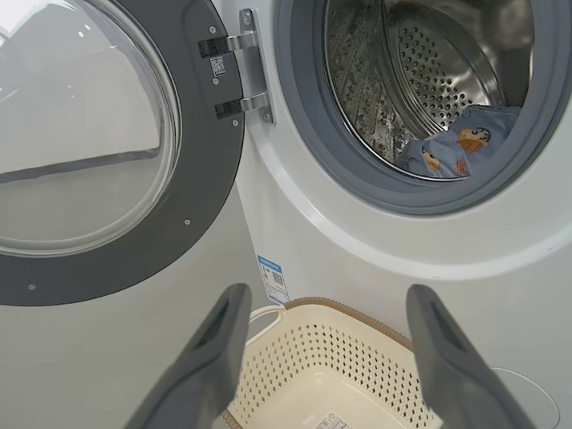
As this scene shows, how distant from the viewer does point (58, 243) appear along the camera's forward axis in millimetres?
452

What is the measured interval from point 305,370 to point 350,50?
0.477m

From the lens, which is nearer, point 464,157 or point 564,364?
point 564,364

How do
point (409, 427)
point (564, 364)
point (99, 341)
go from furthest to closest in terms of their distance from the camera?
point (99, 341), point (409, 427), point (564, 364)

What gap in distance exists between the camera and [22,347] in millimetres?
796

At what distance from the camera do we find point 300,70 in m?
0.470

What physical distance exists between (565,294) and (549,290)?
12mm

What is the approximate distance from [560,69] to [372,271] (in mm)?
302

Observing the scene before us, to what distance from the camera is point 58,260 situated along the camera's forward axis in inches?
18.13

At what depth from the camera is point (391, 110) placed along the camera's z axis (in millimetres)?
606

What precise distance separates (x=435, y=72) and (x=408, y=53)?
52 millimetres

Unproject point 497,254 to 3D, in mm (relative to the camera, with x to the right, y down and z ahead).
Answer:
(208, 39, 372)

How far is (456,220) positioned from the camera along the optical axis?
39.4 centimetres

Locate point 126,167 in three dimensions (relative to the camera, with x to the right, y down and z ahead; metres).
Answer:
(-0.176, -0.052, 0.450)

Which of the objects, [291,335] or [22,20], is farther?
[291,335]

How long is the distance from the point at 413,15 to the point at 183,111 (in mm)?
389

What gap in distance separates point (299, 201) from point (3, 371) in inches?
26.08

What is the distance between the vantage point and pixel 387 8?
0.597 meters

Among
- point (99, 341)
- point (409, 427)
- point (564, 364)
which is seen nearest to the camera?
point (564, 364)

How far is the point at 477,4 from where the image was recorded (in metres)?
0.558

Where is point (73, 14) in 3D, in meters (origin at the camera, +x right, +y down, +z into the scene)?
(-0.191, -0.180, 0.369)

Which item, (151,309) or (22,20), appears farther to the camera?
(151,309)

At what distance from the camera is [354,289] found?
54.3 cm
